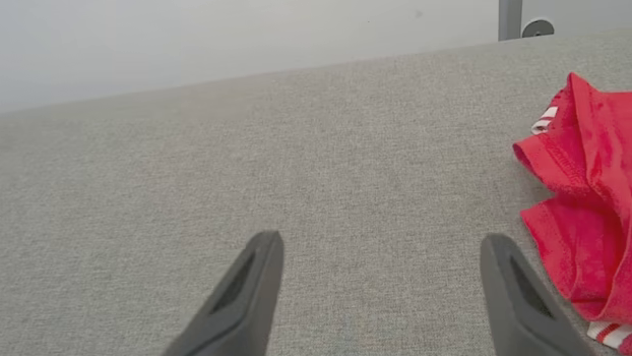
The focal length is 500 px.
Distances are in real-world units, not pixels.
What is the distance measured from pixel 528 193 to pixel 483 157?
42mm

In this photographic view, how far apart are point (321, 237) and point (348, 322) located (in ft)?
0.190

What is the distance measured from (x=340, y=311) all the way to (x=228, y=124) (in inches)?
8.03

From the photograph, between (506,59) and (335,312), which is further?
(506,59)

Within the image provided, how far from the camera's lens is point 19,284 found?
0.325 metres

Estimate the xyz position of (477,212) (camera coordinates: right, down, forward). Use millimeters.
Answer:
(93, 20, 284)

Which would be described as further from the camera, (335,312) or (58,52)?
(58,52)

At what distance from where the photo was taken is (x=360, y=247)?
28.5 cm

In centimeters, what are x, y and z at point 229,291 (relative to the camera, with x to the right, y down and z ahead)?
(-1.5, 2.0, 9.2)

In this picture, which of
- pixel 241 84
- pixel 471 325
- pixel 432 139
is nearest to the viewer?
pixel 471 325

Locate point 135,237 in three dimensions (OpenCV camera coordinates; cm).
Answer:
(-11.2, 3.7, 33.0)

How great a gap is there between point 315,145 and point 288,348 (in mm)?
153

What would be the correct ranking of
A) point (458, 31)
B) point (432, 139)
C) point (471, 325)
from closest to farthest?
point (471, 325) → point (432, 139) → point (458, 31)

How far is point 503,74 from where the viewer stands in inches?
15.59

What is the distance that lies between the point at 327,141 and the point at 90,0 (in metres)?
0.457

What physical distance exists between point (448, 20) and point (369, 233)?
1.456 feet

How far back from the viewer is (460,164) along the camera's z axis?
0.317 metres

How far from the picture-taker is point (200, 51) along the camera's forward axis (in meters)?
0.690

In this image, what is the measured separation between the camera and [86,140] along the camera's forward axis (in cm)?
44.2

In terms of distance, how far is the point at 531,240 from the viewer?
0.260m

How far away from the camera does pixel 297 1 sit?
63.5cm

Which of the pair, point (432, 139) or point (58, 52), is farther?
point (58, 52)

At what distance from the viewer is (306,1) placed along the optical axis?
2.081ft
